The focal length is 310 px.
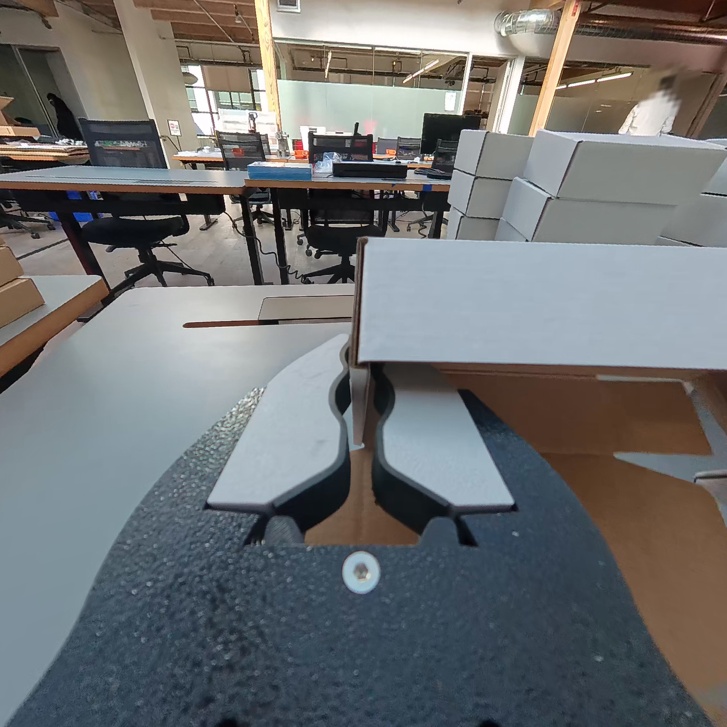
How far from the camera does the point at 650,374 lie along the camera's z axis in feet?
0.548

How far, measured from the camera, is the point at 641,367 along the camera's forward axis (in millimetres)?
83

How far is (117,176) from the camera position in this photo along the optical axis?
1.632 metres

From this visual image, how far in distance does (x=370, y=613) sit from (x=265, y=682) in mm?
15

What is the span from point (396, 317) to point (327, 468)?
46 millimetres

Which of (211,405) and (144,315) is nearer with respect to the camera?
(211,405)

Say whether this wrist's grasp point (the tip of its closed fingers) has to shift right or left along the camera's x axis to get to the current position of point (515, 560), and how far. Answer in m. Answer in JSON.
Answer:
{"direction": "right", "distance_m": 0.027}

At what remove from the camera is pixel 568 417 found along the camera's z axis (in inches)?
7.11

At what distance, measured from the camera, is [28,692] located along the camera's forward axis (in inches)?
6.70

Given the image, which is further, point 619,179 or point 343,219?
point 343,219

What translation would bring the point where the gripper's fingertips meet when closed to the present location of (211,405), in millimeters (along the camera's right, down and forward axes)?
(-178, 60, 214)

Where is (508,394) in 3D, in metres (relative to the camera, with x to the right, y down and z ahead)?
(0.088, 0.019, 0.185)

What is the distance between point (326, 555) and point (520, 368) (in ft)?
0.553

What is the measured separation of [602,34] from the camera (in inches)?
194.35

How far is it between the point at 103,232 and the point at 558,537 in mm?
2582

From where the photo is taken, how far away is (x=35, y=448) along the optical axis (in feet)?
0.986

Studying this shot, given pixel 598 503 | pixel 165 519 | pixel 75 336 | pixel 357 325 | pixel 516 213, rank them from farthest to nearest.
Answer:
pixel 75 336 > pixel 516 213 > pixel 598 503 > pixel 357 325 > pixel 165 519

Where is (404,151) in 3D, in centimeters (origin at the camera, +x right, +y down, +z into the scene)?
(61.9, -319.3, 459.8)

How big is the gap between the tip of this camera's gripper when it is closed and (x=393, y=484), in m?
0.083

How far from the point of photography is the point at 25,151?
3008mm

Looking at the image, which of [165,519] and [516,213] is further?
[516,213]

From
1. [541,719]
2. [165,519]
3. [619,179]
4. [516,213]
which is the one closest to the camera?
[541,719]

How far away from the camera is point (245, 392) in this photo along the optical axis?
378mm

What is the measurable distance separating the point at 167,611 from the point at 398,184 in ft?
5.818

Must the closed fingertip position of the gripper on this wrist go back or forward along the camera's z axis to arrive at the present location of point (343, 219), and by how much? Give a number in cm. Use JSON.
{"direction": "forward", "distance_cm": 209.1}

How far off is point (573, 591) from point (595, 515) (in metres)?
0.152

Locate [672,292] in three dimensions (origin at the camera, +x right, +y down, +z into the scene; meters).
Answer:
(0.094, -0.021, 0.092)
